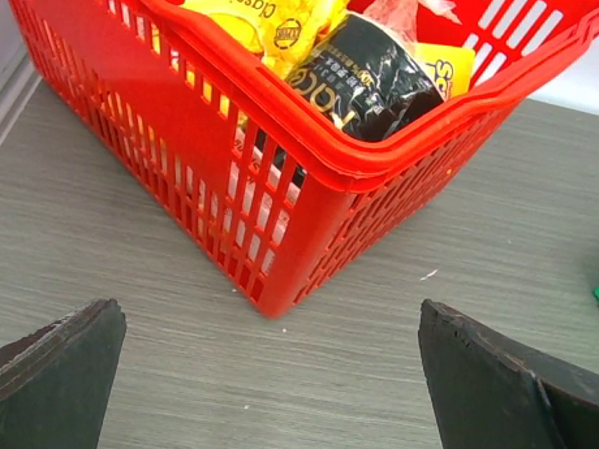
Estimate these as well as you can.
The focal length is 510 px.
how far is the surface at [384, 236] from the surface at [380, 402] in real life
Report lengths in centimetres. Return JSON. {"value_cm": 16.8}
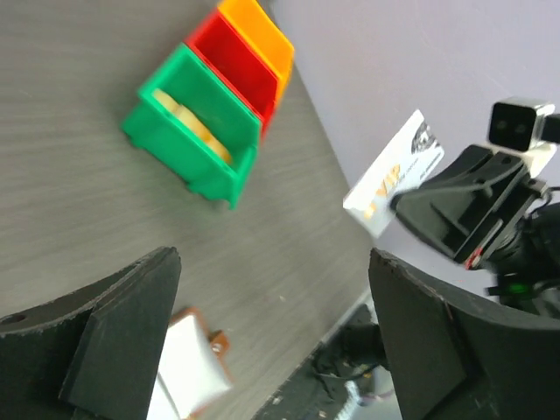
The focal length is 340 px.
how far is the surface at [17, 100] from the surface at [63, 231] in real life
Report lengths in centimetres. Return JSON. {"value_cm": 14.1}
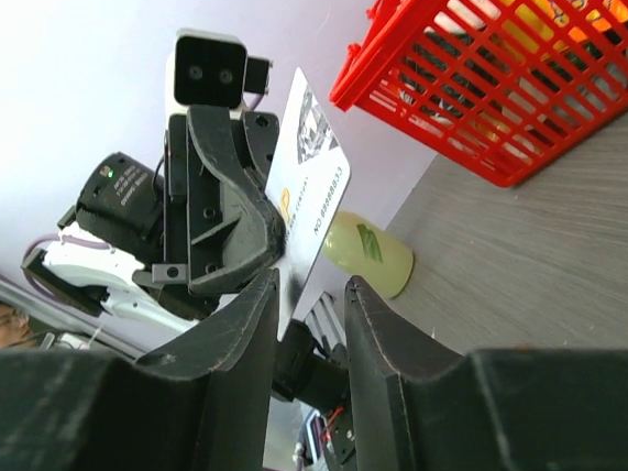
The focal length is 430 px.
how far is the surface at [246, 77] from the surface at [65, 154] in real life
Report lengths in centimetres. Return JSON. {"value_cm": 61.4}
